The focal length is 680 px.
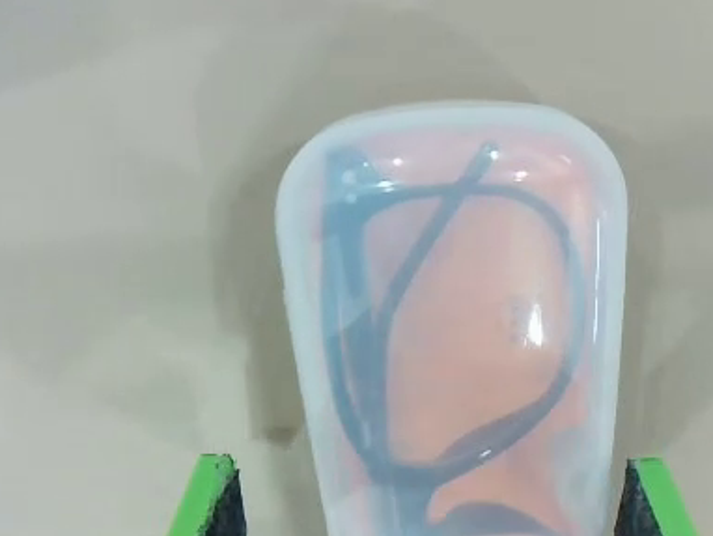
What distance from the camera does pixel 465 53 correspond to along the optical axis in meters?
0.124

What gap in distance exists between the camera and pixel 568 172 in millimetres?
124

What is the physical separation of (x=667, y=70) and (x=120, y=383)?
145 mm

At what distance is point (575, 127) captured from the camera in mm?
124

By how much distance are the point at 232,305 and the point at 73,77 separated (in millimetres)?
62

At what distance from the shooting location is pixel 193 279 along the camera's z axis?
148 mm

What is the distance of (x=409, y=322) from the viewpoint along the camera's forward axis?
13.4 cm

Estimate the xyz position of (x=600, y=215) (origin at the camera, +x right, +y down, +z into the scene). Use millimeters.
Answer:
(48, -11, 127)

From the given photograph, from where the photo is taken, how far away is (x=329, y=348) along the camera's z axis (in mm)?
138

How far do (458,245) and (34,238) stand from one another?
0.328ft

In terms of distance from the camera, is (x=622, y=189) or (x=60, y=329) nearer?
(x=622, y=189)

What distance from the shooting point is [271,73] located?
5.14 inches

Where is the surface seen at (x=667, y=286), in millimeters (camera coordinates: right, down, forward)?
(67, 4, 136)

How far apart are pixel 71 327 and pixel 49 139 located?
46 millimetres

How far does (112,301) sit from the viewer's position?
15.3 centimetres

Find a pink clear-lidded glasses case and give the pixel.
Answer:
(448, 402)

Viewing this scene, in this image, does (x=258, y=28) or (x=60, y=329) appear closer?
(x=258, y=28)
